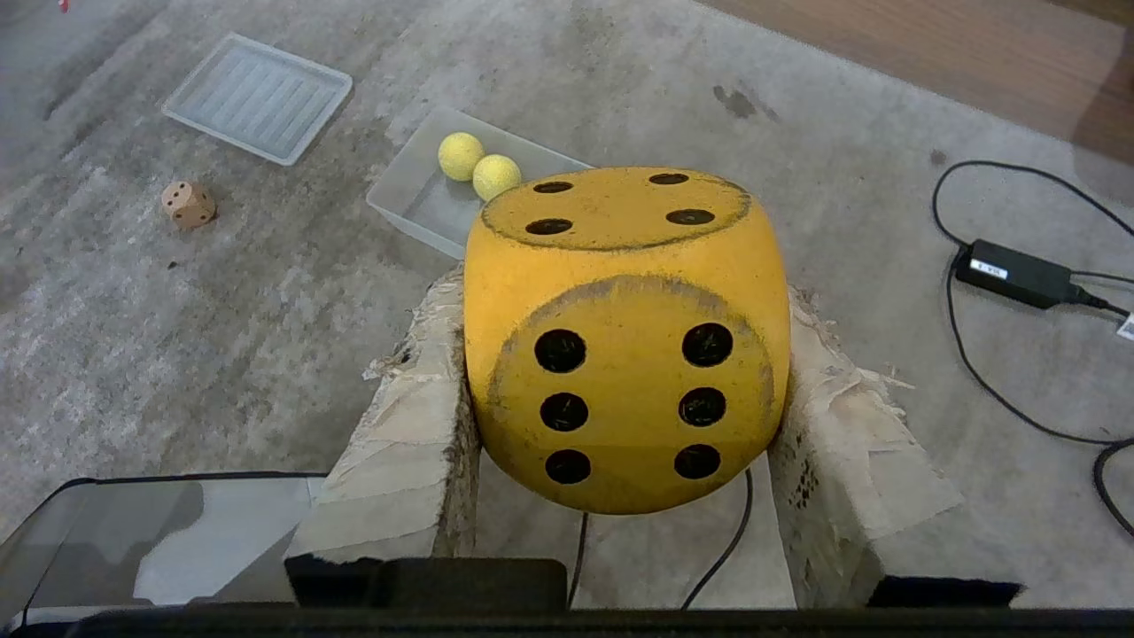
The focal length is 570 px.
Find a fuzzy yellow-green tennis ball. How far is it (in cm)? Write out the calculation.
Position in the image: (462, 151)
Endpoints: (447, 175), (471, 134)
Apparent span = √((471 − 447)² + (175 − 134)²) = 48 px
Real span ≈ 6.5 cm
Depth = focal length × real span / apparent span = 570 × 6.5 / 48 = 77.2 cm
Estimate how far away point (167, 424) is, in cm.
74.3
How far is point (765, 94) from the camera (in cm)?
85.5
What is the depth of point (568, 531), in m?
0.658
